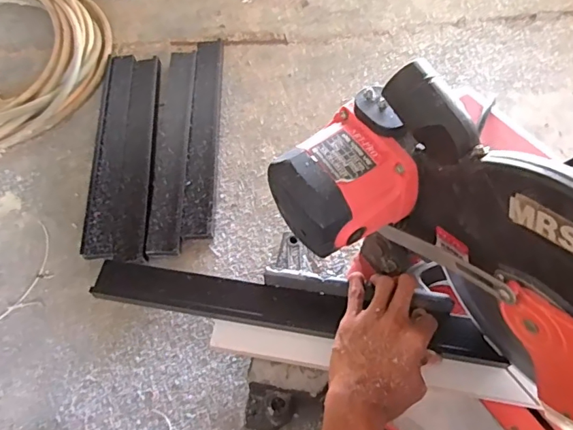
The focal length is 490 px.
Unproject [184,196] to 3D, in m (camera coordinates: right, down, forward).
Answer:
(-0.148, -0.026, 0.718)

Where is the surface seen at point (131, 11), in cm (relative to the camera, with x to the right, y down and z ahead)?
(-28.9, -38.0, 92.1)

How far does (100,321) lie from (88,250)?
104 millimetres

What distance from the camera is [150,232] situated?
27.01 inches

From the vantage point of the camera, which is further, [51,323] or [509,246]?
[51,323]

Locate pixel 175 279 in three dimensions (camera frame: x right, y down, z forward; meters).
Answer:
(-0.126, 0.073, 0.557)

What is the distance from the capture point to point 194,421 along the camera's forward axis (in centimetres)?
58.7

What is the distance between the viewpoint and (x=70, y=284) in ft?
2.22

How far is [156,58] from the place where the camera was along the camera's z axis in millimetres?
855

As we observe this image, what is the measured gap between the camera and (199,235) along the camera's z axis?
2.281 ft

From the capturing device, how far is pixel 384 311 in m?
0.47

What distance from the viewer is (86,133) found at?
79.4 cm

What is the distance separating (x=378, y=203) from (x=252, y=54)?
0.53 meters

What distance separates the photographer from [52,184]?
742 mm

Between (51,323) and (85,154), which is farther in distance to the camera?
(85,154)

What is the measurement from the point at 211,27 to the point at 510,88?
0.53 m

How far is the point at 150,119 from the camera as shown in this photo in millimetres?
790

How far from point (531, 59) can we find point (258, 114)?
46.9 cm

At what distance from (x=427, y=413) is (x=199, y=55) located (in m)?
0.66

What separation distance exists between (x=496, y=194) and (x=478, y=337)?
0.21 m

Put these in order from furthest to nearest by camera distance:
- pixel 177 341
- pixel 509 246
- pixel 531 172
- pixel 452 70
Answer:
pixel 452 70 → pixel 177 341 → pixel 509 246 → pixel 531 172

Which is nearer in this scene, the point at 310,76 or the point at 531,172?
the point at 531,172

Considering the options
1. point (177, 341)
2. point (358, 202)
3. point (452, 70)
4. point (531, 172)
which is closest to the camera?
point (531, 172)
